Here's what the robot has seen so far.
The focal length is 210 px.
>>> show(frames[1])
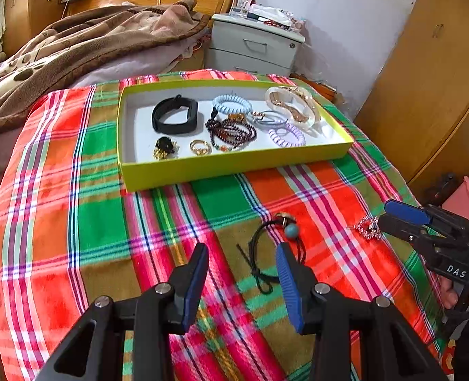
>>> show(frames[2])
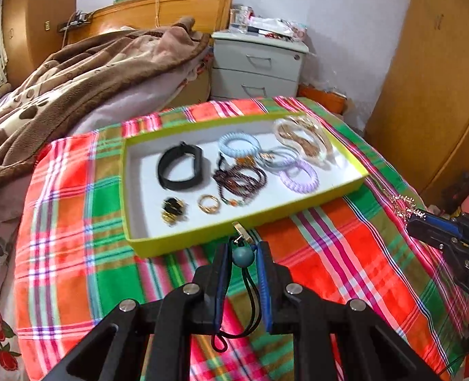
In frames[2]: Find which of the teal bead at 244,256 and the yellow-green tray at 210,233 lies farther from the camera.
The yellow-green tray.
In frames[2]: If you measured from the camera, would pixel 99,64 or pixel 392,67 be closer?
Pixel 99,64.
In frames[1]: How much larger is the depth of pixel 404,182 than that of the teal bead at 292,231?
11.9 cm.
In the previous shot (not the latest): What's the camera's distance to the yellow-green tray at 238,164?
19.2 cm.
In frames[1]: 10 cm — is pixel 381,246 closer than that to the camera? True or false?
False.
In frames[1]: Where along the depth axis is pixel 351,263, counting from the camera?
17.0 cm.
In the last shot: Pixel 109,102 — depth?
41.6 cm.
